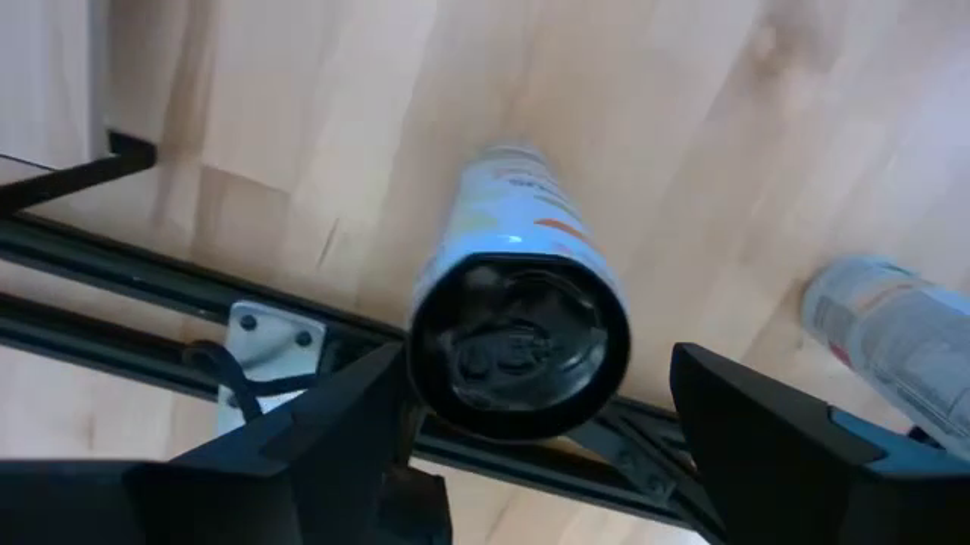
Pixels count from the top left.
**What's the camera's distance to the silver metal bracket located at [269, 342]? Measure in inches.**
about 10.6 inches

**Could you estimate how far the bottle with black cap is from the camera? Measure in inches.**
about 4.4 inches

